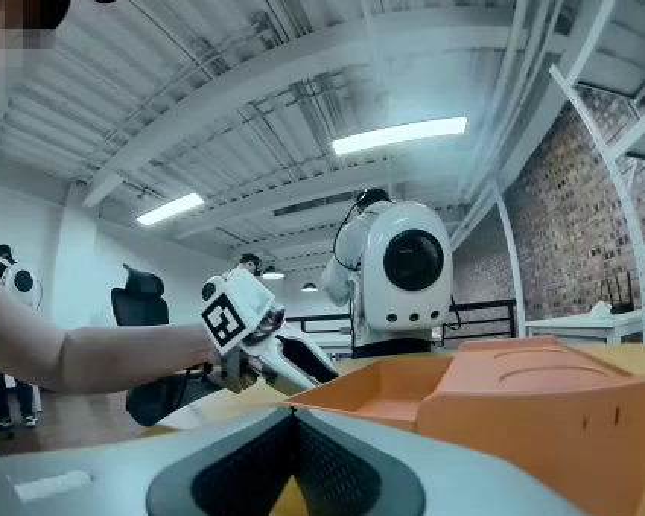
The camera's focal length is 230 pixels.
Need the farther of the surface at <196, 296> and the surface at <116, 343> from the camera. Answer in JSON.
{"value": "surface at <196, 296>"}
Need the farther of the surface at <196, 294> and the surface at <397, 212> from the camera. Answer in JSON.
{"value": "surface at <196, 294>"}
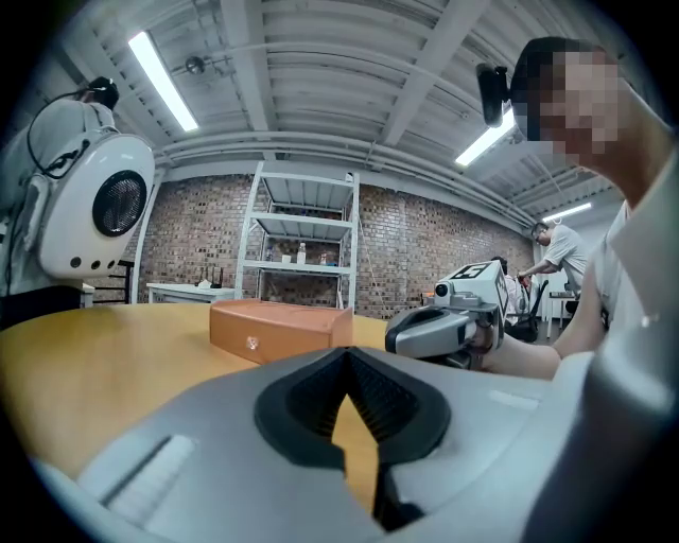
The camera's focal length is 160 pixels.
Need the farther of the surface at <383, 175> and the surface at <430, 355> from the camera. Answer in JSON.
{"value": "surface at <383, 175>"}
